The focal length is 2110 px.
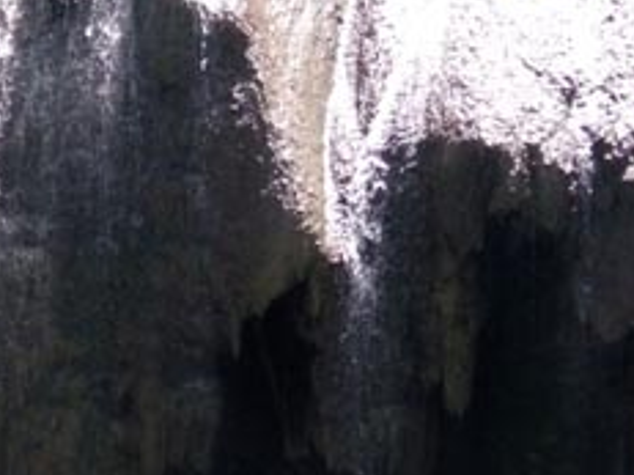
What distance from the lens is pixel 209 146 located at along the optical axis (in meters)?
18.8

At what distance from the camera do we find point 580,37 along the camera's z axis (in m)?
19.5

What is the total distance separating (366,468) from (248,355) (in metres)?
1.46

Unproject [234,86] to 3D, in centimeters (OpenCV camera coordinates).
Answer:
(-73, -134, 1878)

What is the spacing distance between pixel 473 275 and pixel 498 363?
2.84 ft

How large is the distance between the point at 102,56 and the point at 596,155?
4570 mm

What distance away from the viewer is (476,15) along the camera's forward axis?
19788 mm

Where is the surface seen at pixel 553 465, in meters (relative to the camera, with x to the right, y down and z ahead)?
(2.06, 1.99, 18.57)

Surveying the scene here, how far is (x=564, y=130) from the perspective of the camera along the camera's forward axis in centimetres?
1863

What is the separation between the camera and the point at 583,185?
18.4 metres

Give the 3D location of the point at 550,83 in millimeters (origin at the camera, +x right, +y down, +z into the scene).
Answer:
(2079, -1371, 18958)

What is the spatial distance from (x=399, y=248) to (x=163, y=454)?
2753 millimetres

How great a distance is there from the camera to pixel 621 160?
728 inches

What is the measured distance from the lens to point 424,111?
62.3 feet

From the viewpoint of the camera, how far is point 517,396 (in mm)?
18748

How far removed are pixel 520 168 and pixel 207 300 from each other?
2.95 metres

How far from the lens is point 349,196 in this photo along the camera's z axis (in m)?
19.0

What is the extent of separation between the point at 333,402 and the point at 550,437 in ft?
6.31
